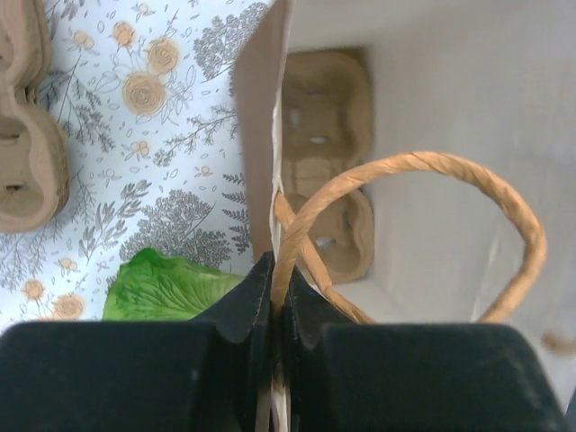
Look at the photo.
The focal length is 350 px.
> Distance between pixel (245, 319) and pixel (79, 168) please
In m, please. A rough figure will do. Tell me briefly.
The distance from pixel (245, 319) to pixel (79, 168) is 0.34 metres.
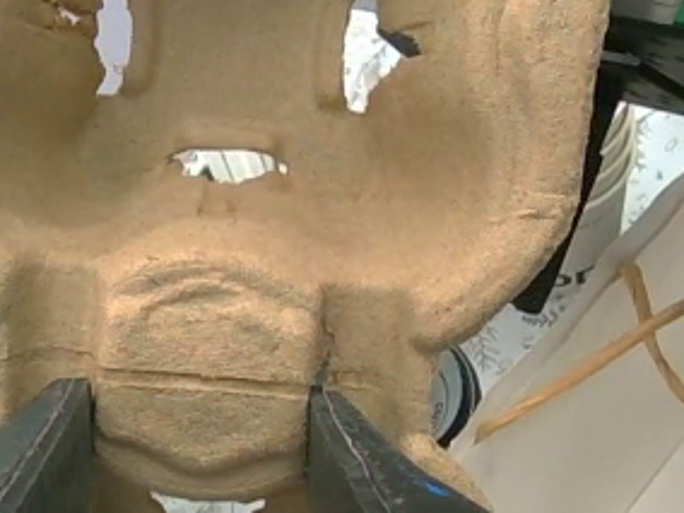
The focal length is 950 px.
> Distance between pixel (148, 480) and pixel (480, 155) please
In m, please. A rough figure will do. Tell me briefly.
The distance from pixel (148, 480) to pixel (480, 155) is 0.07 metres.
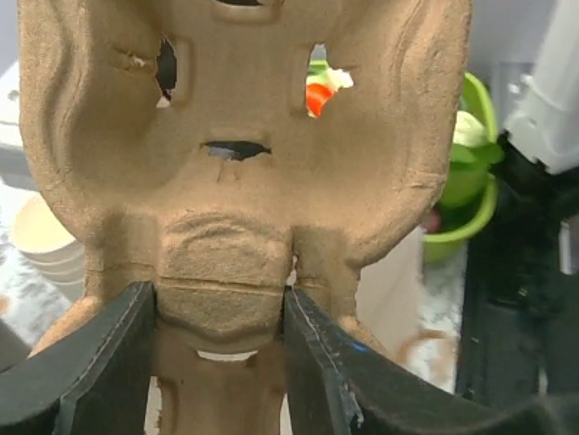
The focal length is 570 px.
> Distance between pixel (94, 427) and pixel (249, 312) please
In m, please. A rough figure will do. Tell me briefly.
The distance from pixel (94, 427) to pixel (249, 312) is 0.06 metres.
